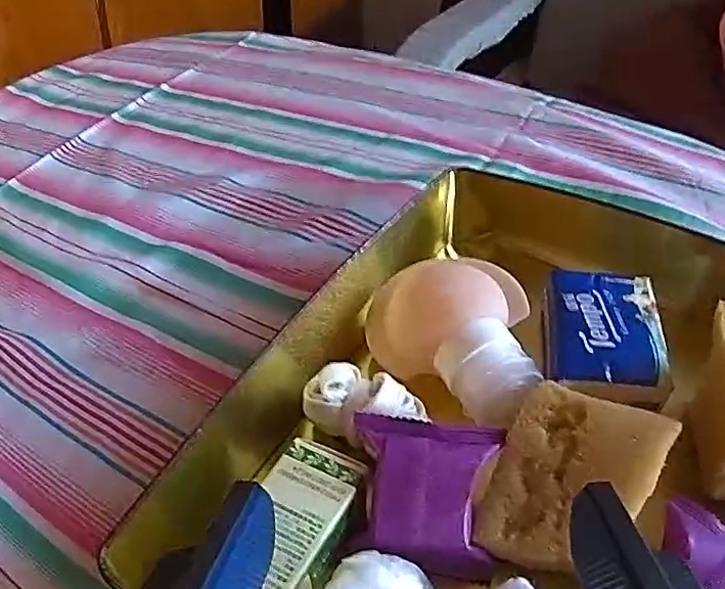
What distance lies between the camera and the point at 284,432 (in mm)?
260

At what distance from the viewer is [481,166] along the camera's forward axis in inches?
16.94

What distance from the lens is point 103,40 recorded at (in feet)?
2.627

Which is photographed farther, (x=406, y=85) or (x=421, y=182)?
(x=406, y=85)

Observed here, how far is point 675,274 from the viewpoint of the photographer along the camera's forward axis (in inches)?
12.07

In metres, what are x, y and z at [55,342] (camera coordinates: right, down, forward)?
(-0.168, 0.024, 0.314)

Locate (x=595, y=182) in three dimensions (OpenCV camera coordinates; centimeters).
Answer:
(16.1, -7.9, 41.1)

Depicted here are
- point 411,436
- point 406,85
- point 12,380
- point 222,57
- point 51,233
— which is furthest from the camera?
point 222,57

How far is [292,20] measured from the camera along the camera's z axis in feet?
3.715

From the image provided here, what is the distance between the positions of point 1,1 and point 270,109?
437 mm

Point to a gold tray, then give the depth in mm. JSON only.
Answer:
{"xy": [190, 481], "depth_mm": 207}

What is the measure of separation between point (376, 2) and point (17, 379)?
4.307 feet

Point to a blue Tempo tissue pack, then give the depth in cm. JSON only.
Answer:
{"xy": [604, 322], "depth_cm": 26.3}

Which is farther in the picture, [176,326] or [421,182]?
[421,182]

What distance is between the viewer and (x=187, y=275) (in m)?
0.350

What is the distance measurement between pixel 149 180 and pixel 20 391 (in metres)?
0.199

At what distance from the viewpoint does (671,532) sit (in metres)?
0.188

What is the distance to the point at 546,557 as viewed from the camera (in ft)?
0.639

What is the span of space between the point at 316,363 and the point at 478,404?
0.072 meters
